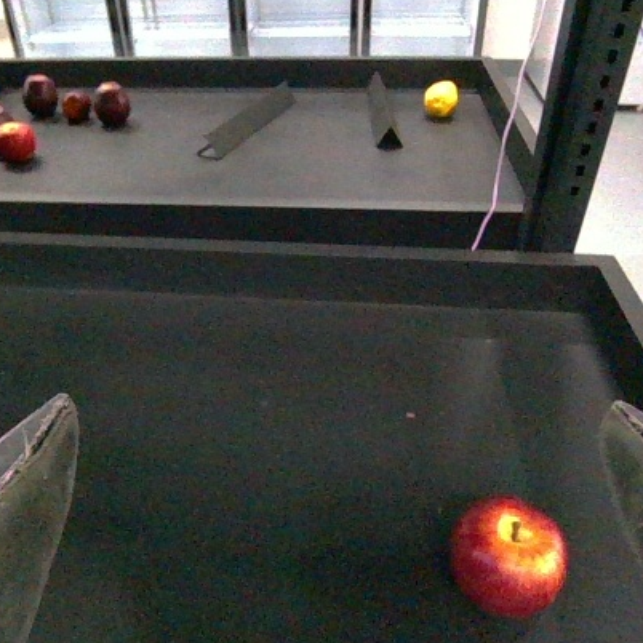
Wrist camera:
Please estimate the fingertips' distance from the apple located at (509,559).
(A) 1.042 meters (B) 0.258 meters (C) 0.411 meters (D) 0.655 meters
(C) 0.411 meters
